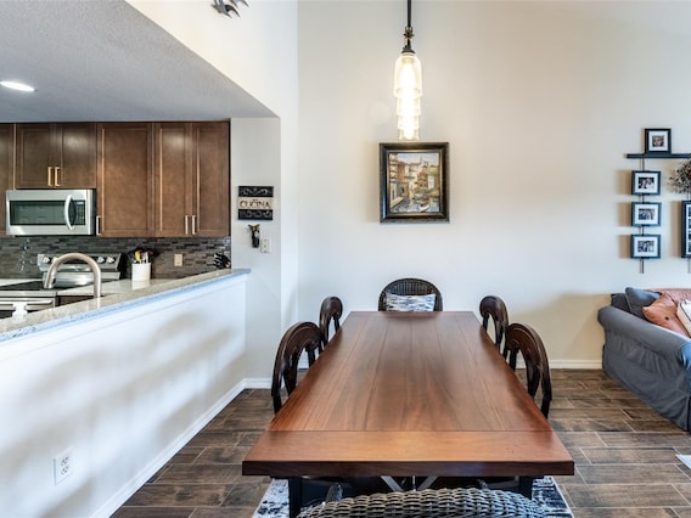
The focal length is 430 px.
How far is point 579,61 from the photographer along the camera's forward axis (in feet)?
12.8

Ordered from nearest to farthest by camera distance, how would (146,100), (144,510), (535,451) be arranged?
(535,451)
(144,510)
(146,100)

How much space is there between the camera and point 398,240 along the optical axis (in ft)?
13.1

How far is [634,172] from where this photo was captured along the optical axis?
12.7 feet

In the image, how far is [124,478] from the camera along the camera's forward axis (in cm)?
209

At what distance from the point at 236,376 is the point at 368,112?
102 inches

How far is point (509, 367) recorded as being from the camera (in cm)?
180

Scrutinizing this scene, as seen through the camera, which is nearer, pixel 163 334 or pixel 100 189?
pixel 163 334

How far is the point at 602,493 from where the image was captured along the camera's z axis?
2.16 metres

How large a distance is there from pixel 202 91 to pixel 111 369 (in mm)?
1783

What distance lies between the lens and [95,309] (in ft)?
5.99

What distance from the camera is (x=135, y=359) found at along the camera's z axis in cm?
216

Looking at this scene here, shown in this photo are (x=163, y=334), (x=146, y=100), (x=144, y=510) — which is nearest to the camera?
(x=144, y=510)

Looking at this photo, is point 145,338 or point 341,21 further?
point 341,21

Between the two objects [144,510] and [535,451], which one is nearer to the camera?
[535,451]

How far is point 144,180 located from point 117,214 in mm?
372

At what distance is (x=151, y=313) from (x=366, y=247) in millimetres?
2161

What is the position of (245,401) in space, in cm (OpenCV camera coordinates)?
(-77, 110, 331)

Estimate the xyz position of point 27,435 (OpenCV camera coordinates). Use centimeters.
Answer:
(-115, 64, 154)

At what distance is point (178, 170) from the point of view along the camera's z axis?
3.60 meters

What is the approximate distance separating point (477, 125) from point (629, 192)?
1.48 m

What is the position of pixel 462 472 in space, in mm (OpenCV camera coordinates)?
(287, 522, 1060)

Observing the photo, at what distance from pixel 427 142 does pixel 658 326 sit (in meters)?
2.31
